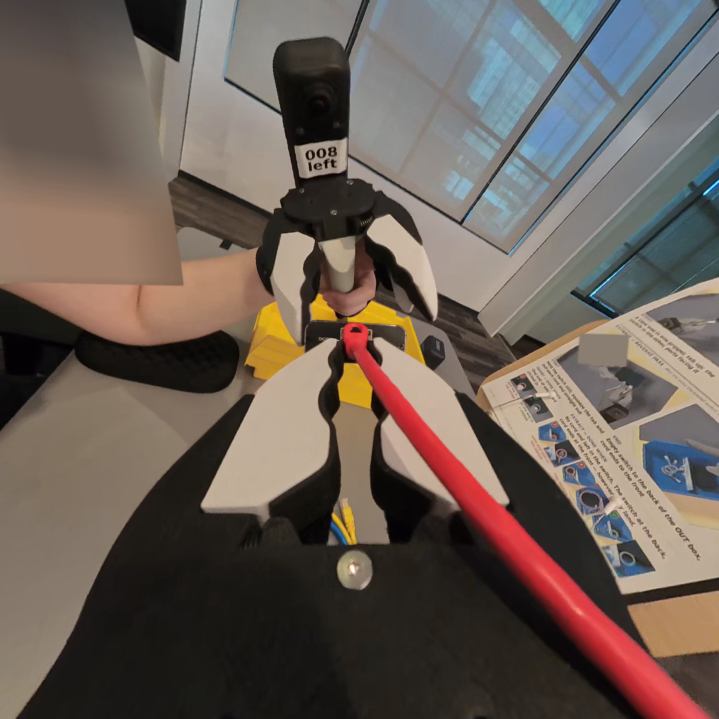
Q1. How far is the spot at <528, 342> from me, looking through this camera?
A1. 159.1 in

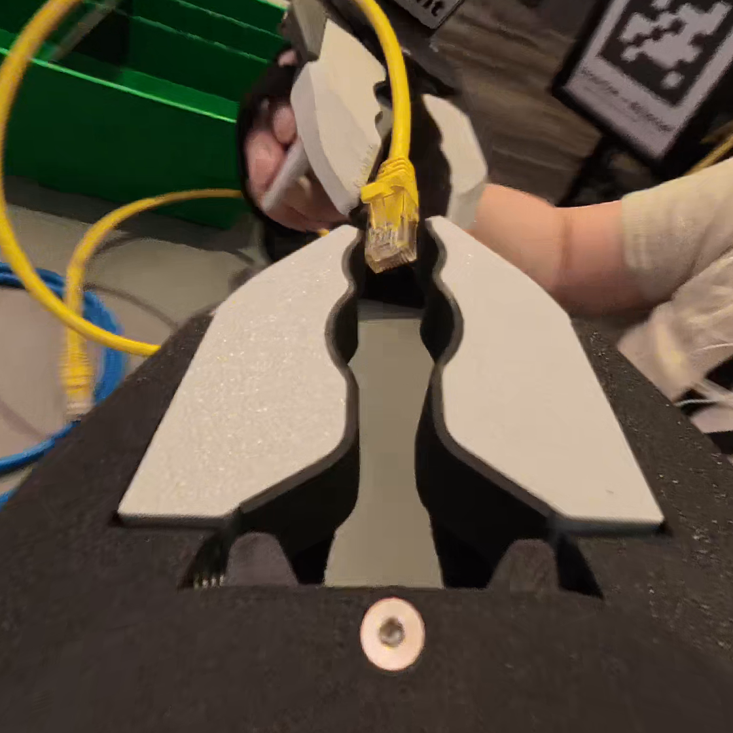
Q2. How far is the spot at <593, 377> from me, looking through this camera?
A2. 3.3 in

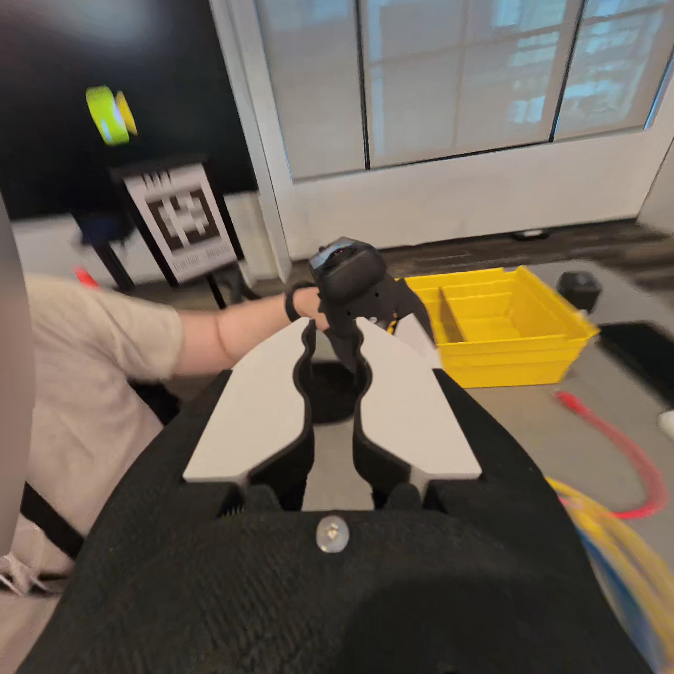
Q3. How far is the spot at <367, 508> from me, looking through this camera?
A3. 13.1 in

